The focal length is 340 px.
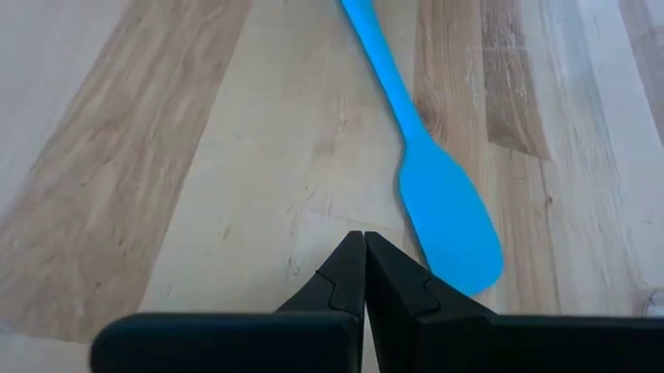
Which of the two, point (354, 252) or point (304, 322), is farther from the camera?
point (354, 252)

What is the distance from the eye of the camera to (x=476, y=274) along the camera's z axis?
141 millimetres

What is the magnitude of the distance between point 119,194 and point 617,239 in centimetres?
23.1

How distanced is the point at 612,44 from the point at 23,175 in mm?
350

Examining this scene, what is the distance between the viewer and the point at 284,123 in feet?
0.475

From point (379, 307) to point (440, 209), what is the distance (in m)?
0.080

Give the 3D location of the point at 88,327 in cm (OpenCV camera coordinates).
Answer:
(-7.3, 4.2, 10.0)

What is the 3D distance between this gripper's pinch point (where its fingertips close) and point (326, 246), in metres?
0.025

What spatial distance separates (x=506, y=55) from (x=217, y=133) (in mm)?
179

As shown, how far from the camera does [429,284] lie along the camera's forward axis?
0.068 meters

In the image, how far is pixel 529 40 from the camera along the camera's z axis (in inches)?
8.59

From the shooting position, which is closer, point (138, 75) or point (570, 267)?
point (138, 75)

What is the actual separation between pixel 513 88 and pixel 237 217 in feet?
0.564

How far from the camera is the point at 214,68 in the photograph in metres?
0.145

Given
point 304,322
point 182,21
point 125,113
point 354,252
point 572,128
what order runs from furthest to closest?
point 572,128 → point 182,21 → point 125,113 → point 354,252 → point 304,322

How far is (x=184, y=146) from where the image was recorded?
12.9 cm

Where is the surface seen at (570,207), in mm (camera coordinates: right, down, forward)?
(122, 10, 173)

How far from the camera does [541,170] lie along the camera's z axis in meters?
0.177

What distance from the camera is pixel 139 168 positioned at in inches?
4.78

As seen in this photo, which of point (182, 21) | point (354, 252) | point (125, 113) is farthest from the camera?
point (182, 21)

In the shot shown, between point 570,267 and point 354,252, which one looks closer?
point 354,252

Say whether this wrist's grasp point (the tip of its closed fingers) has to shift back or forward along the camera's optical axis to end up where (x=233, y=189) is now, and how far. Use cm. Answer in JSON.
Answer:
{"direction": "forward", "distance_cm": 1.9}

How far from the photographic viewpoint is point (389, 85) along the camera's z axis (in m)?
0.166

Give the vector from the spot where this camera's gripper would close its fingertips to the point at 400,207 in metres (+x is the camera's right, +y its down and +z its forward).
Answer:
(0.018, -0.010, 0.036)

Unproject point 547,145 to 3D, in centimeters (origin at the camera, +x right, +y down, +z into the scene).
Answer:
(11.8, -2.4, 18.5)

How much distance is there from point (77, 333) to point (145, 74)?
96 mm

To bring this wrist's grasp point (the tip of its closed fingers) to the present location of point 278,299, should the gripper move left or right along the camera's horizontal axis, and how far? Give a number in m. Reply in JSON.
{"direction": "left", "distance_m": 0.030}
